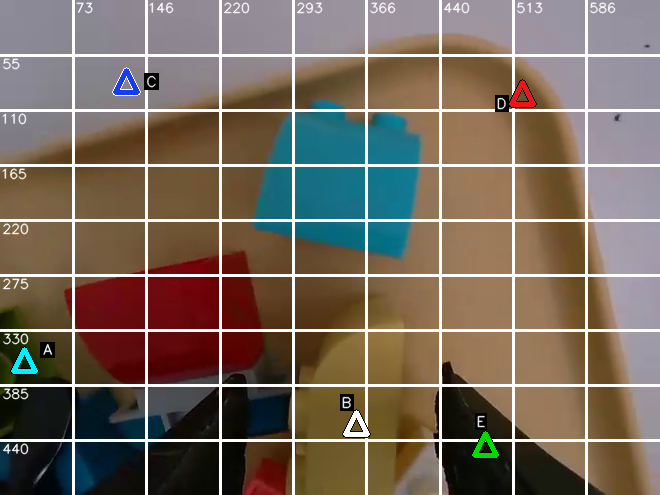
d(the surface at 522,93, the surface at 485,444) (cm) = 9
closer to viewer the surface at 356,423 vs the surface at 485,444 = surface at 485,444
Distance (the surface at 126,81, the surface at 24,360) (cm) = 9
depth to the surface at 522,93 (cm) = 11
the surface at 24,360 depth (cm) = 12
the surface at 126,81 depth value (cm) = 12
